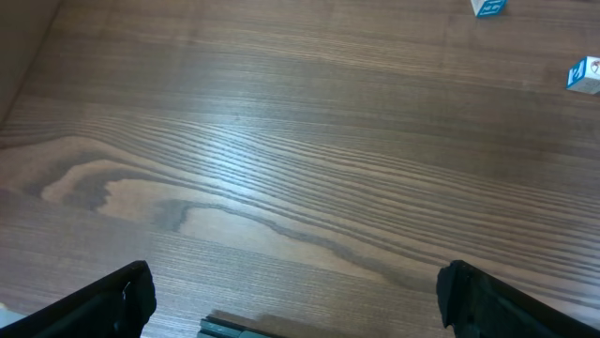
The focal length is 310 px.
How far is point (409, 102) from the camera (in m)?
0.398
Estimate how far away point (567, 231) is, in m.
0.337
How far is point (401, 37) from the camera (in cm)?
42.4
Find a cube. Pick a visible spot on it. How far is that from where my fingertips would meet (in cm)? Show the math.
Where the fingertips would meet: at (298, 277), depth ≈ 9.5 cm
Cube: at (584, 73), depth ≈ 34.9 cm
Ahead = object depth - fingertip depth = 34.9 - 9.5 = 25.4 cm
Right of the fingertips ≈ 32.8 cm
Down from the fingertips ≈ -14.5 cm
Distance = √(ahead² + right² + down²) = √(25.4² + 32.8² + (-14.5)²) = 43.9 cm
